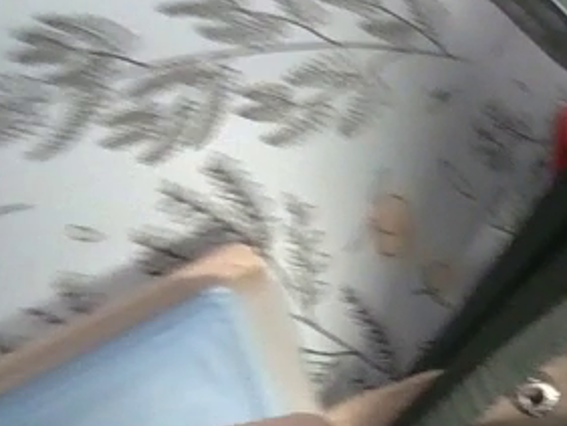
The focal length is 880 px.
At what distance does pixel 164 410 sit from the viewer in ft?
0.523

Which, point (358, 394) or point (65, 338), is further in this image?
point (358, 394)

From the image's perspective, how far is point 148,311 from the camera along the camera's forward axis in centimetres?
15.9

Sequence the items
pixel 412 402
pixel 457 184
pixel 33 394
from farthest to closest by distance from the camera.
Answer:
pixel 457 184 → pixel 412 402 → pixel 33 394

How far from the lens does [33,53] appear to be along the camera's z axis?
147 millimetres

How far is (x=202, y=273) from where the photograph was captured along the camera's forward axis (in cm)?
16.5

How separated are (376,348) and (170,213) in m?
0.057

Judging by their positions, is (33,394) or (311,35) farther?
(311,35)

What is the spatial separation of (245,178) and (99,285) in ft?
0.112

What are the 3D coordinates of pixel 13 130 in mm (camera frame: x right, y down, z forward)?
(-41, -12, 146)

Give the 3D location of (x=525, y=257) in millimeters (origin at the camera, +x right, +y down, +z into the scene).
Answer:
(51, 9, 179)

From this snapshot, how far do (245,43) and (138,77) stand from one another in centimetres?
2.3

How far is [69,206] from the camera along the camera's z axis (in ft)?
0.495

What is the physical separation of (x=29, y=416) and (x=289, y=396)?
0.171 ft

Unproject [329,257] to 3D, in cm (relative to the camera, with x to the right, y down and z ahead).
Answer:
(1.0, 0.9, 18.2)

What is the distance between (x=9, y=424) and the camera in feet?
0.471

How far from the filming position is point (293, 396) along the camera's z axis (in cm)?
17.7

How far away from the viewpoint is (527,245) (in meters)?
0.181

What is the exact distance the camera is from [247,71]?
0.556 feet

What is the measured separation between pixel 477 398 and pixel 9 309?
3.43 inches

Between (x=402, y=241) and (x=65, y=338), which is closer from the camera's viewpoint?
(x=65, y=338)

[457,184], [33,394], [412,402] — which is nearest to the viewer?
[33,394]
